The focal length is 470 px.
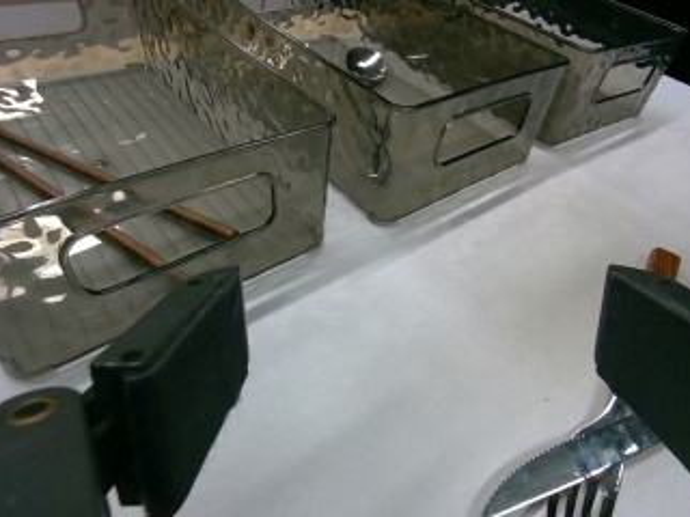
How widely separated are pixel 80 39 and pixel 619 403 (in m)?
0.422

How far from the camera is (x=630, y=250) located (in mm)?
277

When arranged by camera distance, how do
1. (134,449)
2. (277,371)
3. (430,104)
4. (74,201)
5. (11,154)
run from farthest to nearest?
1. (11,154)
2. (430,104)
3. (277,371)
4. (74,201)
5. (134,449)

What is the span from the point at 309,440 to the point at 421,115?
0.519 ft

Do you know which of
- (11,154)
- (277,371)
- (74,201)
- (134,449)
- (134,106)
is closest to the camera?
(134,449)

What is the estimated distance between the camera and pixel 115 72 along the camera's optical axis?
0.384m

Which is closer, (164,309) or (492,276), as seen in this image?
(164,309)

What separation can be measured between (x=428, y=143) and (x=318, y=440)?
0.518 ft

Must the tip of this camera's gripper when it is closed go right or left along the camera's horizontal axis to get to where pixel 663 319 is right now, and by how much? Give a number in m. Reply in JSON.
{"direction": "right", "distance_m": 0.035}

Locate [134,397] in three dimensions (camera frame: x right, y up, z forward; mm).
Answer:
(-28, -18, 64)

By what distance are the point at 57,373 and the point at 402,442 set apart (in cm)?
14.0

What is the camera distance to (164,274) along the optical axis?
0.201m

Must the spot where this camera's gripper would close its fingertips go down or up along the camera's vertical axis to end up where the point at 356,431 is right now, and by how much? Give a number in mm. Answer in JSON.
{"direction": "down", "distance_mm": 61}

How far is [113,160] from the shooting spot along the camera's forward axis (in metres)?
0.300

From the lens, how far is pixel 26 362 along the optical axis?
0.614ft

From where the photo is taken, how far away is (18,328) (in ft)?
0.576

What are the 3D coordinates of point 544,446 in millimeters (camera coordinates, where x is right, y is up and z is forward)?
(82, -77, 184)

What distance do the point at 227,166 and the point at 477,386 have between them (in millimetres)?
140

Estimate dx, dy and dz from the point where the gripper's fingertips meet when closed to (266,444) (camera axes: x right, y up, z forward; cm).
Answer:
(-4.9, -6.3, 6.8)

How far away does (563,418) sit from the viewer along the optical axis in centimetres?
19.3

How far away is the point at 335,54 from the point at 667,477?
0.415 m

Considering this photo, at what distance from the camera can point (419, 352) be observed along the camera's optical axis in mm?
215

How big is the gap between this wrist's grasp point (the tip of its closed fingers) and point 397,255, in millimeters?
149

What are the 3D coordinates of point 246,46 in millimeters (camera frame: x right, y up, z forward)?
(-64, 141, 317)

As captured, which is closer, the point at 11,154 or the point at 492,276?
the point at 492,276

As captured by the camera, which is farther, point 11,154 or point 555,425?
point 11,154

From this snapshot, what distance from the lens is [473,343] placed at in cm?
22.0
